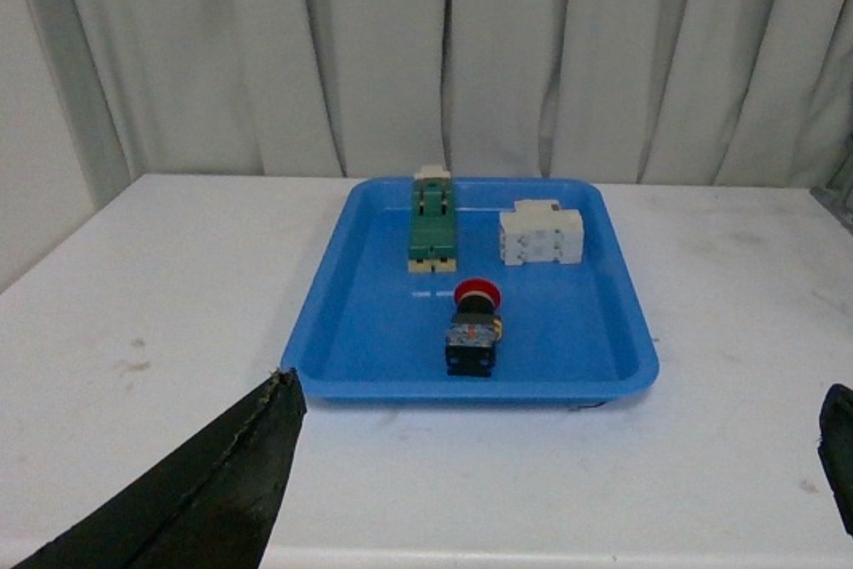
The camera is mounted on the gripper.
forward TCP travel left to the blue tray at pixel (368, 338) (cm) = 33.0
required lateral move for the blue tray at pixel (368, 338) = left
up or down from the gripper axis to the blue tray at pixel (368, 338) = down
